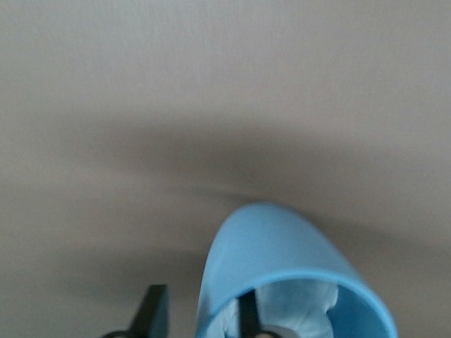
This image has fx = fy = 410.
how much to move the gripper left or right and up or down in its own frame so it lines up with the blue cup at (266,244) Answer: right by 2.8 centimeters, then up by 2.3 centimeters
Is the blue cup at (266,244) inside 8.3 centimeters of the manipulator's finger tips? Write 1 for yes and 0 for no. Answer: 1
